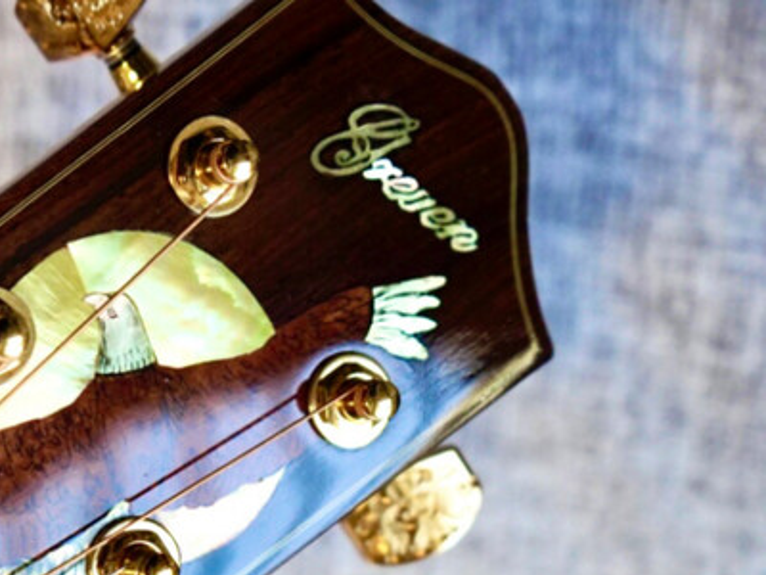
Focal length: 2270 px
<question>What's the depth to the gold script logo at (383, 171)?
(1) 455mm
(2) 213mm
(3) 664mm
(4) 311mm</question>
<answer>4</answer>
